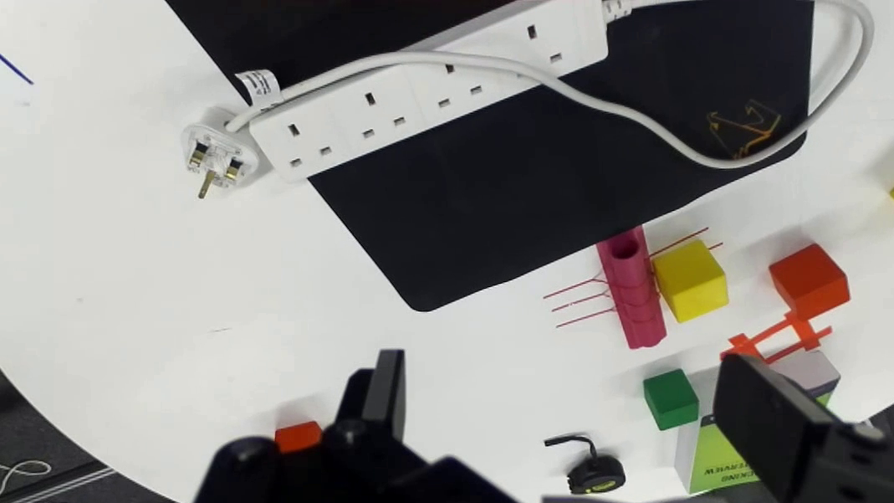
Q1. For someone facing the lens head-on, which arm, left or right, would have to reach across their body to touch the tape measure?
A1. right

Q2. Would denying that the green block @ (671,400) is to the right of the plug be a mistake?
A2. yes

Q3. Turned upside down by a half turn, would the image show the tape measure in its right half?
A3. no

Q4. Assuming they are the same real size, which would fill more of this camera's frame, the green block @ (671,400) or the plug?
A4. the plug

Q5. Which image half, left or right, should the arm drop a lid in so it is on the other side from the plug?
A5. right

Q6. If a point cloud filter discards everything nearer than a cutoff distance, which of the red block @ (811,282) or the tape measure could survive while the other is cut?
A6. the tape measure

